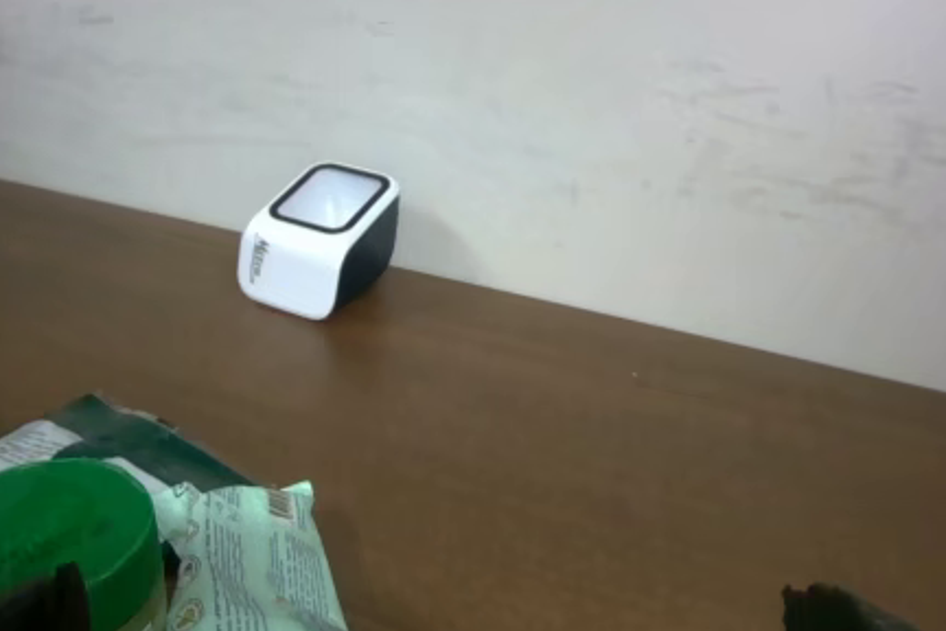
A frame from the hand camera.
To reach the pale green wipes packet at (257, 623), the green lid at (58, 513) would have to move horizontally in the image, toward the right.
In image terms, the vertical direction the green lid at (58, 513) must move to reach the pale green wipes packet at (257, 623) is down.
